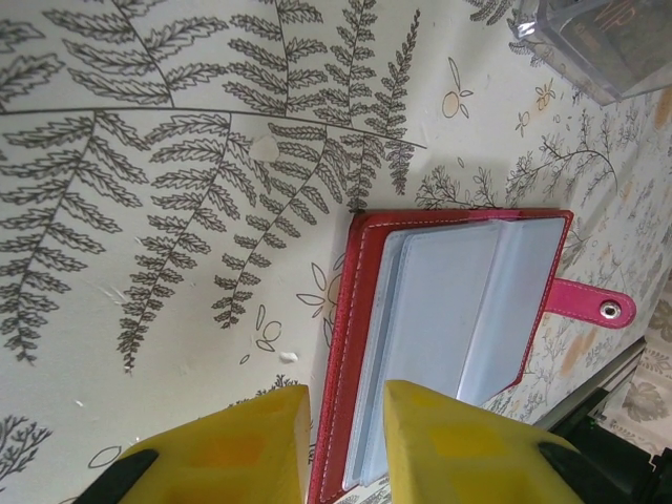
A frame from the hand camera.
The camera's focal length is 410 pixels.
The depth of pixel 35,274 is 0.069 meters.
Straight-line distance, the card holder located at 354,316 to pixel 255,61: 0.071 meters.
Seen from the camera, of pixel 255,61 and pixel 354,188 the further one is pixel 354,188.
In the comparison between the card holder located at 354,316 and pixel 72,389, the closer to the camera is pixel 72,389.
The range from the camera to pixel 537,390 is 0.301 meters.
